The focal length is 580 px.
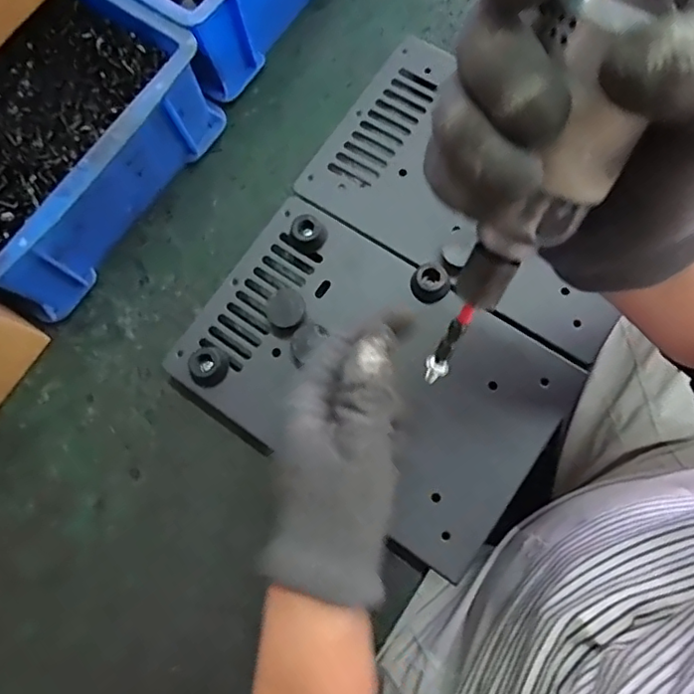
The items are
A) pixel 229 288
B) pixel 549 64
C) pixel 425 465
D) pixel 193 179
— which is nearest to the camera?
pixel 549 64

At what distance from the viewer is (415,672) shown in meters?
0.44

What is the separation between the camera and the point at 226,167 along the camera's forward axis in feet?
1.41

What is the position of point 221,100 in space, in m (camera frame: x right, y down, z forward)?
(-0.096, -0.188, 0.439)

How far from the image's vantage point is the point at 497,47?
0.16 meters

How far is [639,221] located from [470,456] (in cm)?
19.1

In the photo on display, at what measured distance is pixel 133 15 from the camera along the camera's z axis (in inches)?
14.65

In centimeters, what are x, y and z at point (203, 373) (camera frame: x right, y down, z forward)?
(-9.1, 1.7, 36.6)

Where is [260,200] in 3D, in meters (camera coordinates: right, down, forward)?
(-0.064, -0.107, 0.420)

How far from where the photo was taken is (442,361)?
0.814 feet

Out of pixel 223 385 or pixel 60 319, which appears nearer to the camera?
pixel 223 385

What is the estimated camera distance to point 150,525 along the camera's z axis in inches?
14.29

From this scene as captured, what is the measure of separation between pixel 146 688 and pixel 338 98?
0.42 m

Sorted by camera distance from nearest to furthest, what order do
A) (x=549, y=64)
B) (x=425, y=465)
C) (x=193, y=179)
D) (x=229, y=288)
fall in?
(x=549, y=64) → (x=425, y=465) → (x=229, y=288) → (x=193, y=179)

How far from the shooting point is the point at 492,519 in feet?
1.11

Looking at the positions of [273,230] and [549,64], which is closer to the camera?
[549,64]

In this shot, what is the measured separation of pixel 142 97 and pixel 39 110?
107 millimetres

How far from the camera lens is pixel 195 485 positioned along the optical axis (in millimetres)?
368

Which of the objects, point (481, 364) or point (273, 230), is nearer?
point (481, 364)

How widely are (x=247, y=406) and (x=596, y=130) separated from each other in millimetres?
261

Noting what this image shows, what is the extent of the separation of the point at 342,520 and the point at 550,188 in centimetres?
14.6

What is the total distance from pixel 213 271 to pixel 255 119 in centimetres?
12.4

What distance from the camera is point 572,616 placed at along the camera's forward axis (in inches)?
13.18
